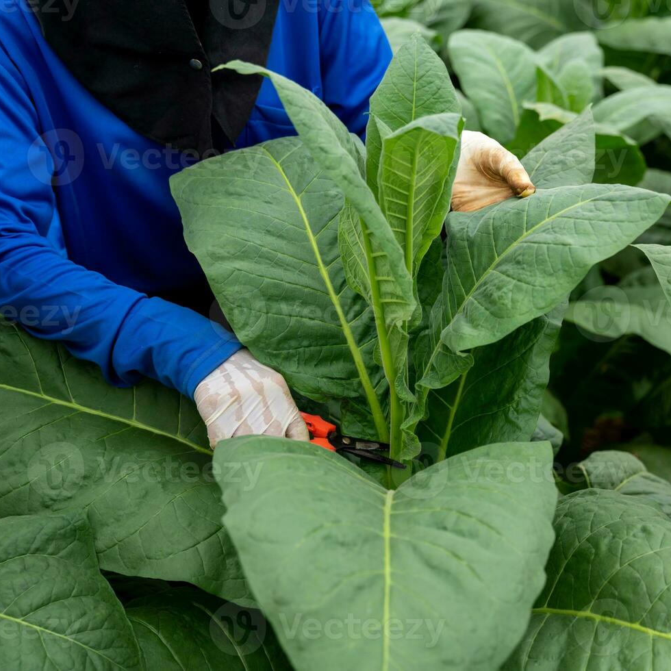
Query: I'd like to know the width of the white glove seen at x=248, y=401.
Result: ~0.11 m
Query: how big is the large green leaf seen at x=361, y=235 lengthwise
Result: ~0.35 m
